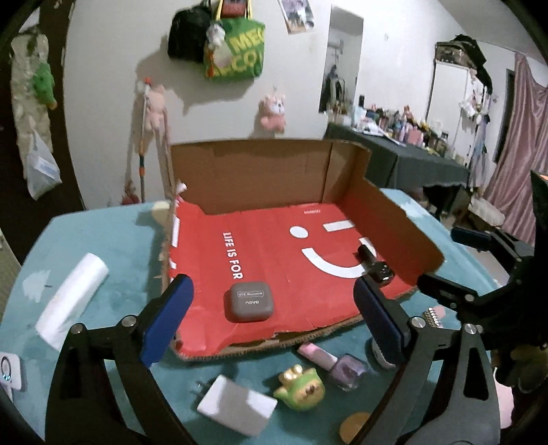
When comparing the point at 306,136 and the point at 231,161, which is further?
the point at 306,136

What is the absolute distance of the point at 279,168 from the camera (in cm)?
36.4

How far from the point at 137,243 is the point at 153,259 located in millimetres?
54

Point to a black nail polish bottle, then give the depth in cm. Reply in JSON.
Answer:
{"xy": [376, 269], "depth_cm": 27.0}

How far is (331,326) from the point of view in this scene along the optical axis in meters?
0.18

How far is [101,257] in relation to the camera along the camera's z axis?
0.835 ft

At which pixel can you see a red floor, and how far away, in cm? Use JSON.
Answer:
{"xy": [274, 246], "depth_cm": 32.2}

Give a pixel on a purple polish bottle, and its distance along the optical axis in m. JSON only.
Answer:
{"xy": [346, 371], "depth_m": 0.158}

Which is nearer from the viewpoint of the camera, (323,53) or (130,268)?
(130,268)

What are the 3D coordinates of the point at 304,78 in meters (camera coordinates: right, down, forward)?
(0.207, -0.899, 1.135)

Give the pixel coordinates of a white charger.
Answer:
(236, 403)

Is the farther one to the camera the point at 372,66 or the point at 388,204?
the point at 372,66

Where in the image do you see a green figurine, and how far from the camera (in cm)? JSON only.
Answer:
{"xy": [301, 386], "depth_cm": 13.5}

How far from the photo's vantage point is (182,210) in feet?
1.03

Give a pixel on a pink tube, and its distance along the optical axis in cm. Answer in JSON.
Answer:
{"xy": [316, 354], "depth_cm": 17.7}

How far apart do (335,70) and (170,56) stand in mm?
1053

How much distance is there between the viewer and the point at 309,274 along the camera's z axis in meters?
0.28

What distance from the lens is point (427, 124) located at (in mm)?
1522

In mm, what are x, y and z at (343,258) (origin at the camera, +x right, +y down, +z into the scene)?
(110, 63, 311)

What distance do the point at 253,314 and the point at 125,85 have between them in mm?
1344

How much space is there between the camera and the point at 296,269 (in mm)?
287

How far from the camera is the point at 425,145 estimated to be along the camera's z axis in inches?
51.85

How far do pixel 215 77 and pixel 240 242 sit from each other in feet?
3.24
